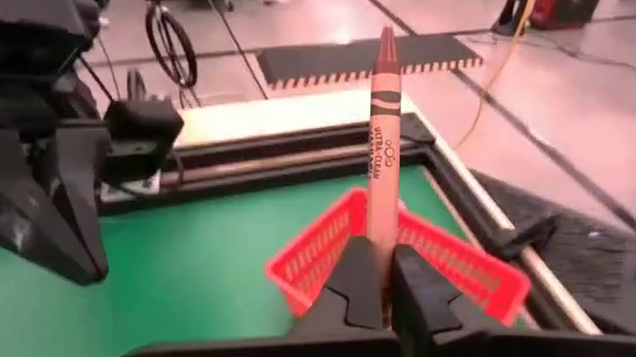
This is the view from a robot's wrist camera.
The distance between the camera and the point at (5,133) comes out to 24 cm.
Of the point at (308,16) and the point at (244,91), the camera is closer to the point at (244,91).
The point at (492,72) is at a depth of 248 cm.
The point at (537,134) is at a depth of 196 cm.
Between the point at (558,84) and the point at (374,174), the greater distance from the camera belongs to the point at (558,84).
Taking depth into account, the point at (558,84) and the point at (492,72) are 40 cm apart.
